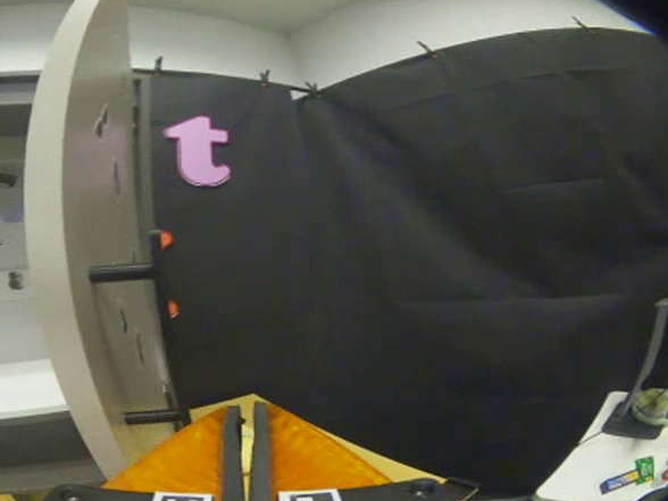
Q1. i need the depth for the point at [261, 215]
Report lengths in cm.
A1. Roughly 126.0 cm from the viewpoint.

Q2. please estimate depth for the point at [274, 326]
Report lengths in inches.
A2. Looks like 49.2 in.

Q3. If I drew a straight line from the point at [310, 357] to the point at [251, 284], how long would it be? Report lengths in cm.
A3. It's about 40.4 cm.

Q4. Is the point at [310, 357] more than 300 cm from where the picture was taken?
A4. no

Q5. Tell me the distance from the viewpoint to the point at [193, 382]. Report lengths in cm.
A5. Maybe 103.4 cm.

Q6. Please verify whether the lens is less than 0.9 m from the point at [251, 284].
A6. no

